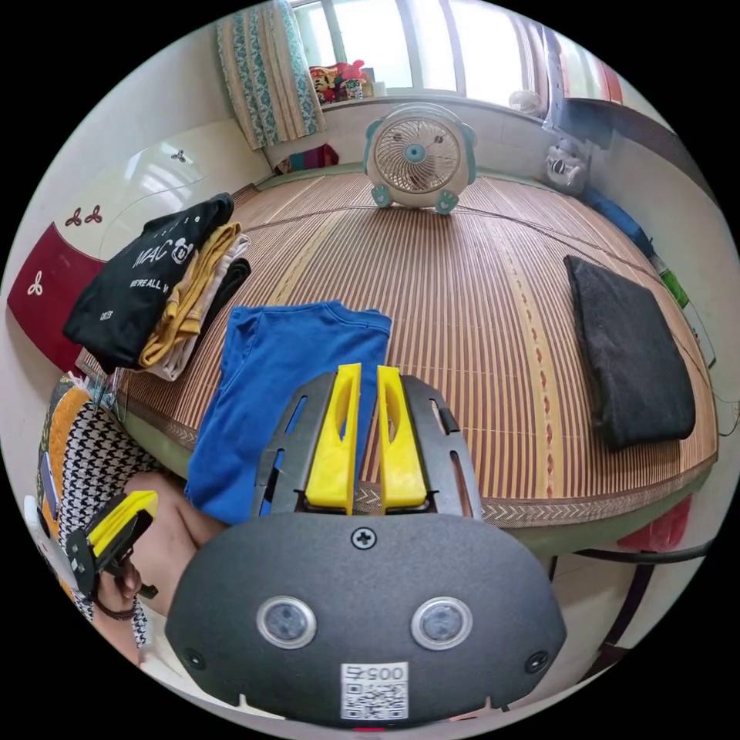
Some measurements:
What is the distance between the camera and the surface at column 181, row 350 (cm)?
Maybe 28.6 cm.

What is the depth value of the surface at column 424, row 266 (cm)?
36.2 cm.

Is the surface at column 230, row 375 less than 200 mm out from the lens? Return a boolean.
false

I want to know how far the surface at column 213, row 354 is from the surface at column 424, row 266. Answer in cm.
41.3 cm or so.

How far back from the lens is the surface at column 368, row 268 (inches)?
14.6 in or so.

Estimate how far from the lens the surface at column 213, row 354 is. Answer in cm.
Depth: 32.5 cm.

